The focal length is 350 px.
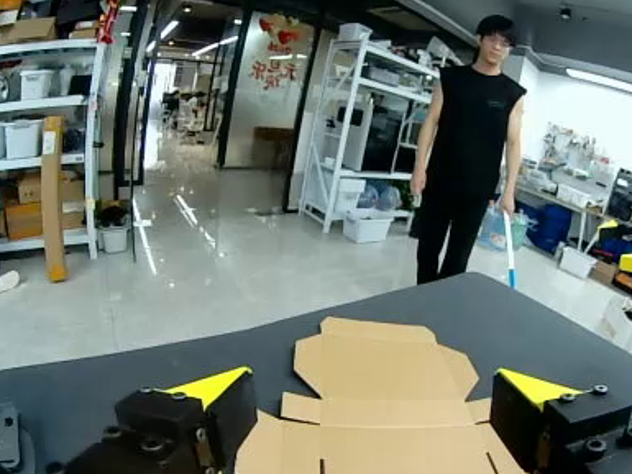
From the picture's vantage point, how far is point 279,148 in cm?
412.3

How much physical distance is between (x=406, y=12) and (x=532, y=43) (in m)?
1.831

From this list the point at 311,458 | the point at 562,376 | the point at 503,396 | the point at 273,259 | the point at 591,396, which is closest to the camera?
the point at 591,396

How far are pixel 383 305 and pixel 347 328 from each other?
4.40 inches

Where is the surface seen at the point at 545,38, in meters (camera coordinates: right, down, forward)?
(2.949, -2.788, 3.359)

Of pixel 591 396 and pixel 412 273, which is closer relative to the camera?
pixel 591 396

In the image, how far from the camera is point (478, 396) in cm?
39.9

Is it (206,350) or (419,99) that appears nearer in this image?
(206,350)

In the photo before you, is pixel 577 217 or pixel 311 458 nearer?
pixel 311 458

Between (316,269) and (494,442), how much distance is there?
2.117 m

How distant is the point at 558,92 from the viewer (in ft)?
12.091

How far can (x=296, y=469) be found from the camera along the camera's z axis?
0.928 feet

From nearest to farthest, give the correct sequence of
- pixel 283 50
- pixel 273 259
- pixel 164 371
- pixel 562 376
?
pixel 164 371 < pixel 562 376 < pixel 273 259 < pixel 283 50

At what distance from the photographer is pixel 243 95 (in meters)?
3.280

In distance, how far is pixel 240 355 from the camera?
0.441m

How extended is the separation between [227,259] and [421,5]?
10.942ft

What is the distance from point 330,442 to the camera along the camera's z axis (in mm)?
321

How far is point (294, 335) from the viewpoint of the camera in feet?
1.643

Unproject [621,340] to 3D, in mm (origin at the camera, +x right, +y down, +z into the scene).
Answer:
(1968, 680, 1537)

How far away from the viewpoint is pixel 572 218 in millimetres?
3533

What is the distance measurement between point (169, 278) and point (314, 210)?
5.779ft

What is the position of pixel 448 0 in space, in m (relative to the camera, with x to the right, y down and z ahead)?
(1.388, -2.769, 3.106)

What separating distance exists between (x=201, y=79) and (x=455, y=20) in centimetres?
350.0
